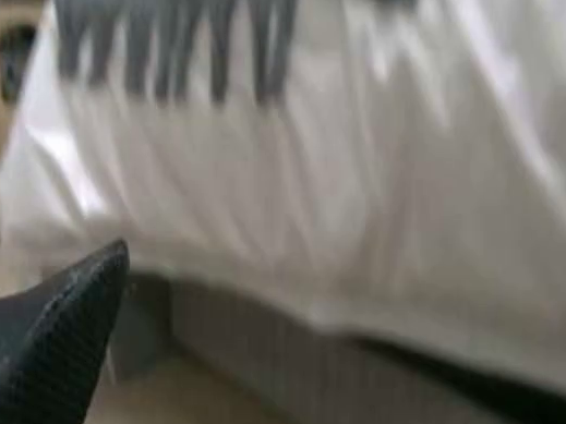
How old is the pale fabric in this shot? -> The photo can't show how old the fabric is.
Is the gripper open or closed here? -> Can't tell from this view
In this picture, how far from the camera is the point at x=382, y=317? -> 43 cm
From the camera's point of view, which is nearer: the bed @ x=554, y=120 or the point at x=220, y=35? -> the bed @ x=554, y=120
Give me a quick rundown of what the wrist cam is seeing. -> A blurry close-up of pale, shiny fabric with dark grey streaks along the top, hanging over a greyish surface underneath. A dark, textured pointed piece pokes in at the lower left, and there's a tan area near the bottom.
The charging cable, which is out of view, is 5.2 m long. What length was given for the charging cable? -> 5.2 m
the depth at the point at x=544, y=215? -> 30 cm
